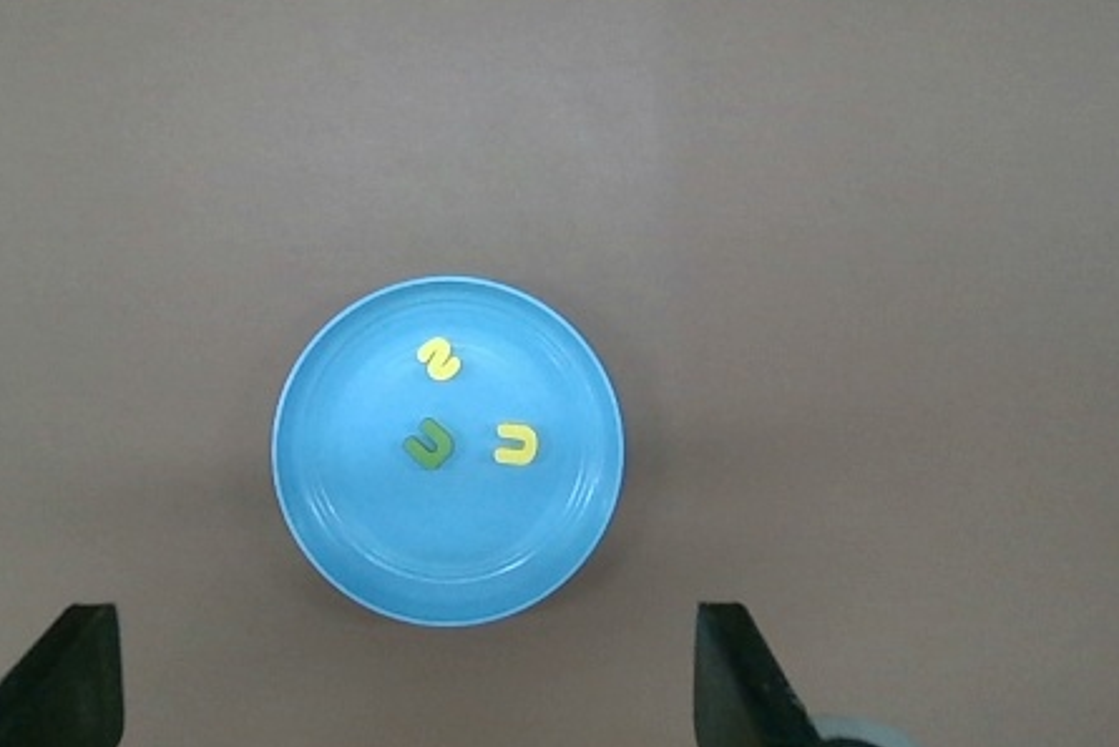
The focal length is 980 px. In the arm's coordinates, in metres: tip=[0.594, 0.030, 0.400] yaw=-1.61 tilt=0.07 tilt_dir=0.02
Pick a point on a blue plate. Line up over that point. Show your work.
Blue plate: pixel (413, 557)
Going straight down, the gripper lands at: (459, 346)
Gap right in the picture ≈ -0.028 m
Gap up in the picture ≈ -0.121 m
Picture right, in the arm's axes = (cos(yaw), sin(yaw)) = (cos(-1.61), sin(-1.61)) = (-0.039, -0.999)
Picture up, in the arm's axes = (-sin(yaw), cos(yaw)) = (0.999, -0.039)
Move = gap right × picture right + gap up × picture up = -0.028 × (-0.039, -0.999) + (-0.121) × (0.999, -0.039) = (-0.120, 0.033) m
Goal = tip + move = (0.594, 0.030) + (-0.120, 0.033) = (0.474, 0.063) m
Length of the move = √((-0.120)² + 0.033²) = 0.124 m
Already lined up (within 0.02 m)? 0.124 ≥ 0.02, so no
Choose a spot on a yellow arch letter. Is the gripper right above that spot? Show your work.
Yellow arch letter: pixel (516, 443)
Going straight down, the gripper lands at: (459, 346)
Gap right in the picture ≈ 0.032 m
Gap up in the picture ≈ -0.056 m
Picture right, in the arm's axes = (cos(yaw), sin(yaw)) = (cos(-1.61), sin(-1.61)) = (-0.039, -0.999)
Picture up, in the arm's axes = (-sin(yaw), cos(yaw)) = (0.999, -0.039)
Move = gap right × picture right + gap up × picture up = 0.032 × (-0.039, -0.999) + (-0.056) × (0.999, -0.039) = (-0.057, -0.030) m
Goal = tip + move = (0.594, 0.030) + (-0.057, -0.030) = (0.537, 0.000) m
Length of the move = √((-0.057)² + (-0.030)²) = 0.064 m
Lined up (within 0.02 m)? 0.064 ≥ 0.02, so no
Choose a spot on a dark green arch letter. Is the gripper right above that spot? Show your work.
Dark green arch letter: pixel (428, 443)
Going straight down, the gripper lands at: (459, 346)
Gap right in the picture ≈ -0.019 m
Gap up in the picture ≈ -0.056 m
Picture right, in the arm's axes = (cos(yaw), sin(yaw)) = (cos(-1.61), sin(-1.61)) = (-0.039, -0.999)
Picture up, in the arm's axes = (-sin(yaw), cos(yaw)) = (0.999, -0.039)
Move = gap right × picture right + gap up × picture up = -0.019 × (-0.039, -0.999) + (-0.056) × (0.999, -0.039) = (-0.055, 0.021) m
Goal = tip + move = (0.594, 0.030) + (-0.055, 0.021) = (0.539, 0.051) m
Length of the move = √((-0.055)² + 0.021²) = 0.059 m
Lined up (within 0.02 m)? 0.059 ≥ 0.02, so no
